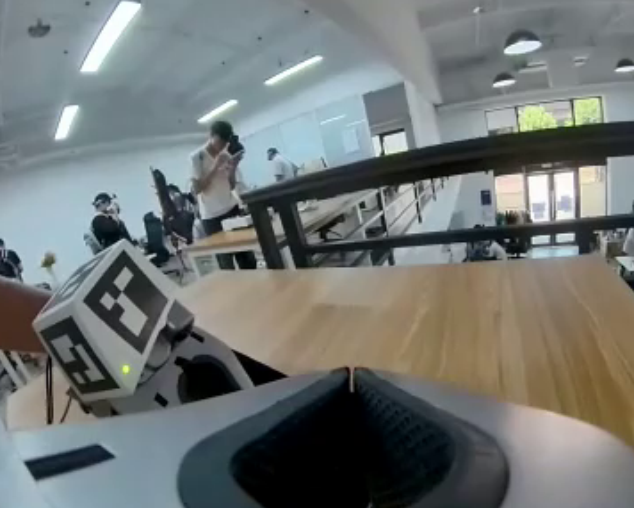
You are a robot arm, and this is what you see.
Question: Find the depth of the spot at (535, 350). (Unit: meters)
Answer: about 0.268 meters

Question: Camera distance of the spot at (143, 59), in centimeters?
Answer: about 359.6 centimeters

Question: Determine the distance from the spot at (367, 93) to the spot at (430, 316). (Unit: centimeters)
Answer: about 531.8 centimeters

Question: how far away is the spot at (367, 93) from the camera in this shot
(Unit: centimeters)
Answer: about 460.9 centimeters

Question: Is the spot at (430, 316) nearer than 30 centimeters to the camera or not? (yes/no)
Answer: no

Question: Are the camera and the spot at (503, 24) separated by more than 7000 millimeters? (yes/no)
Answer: no

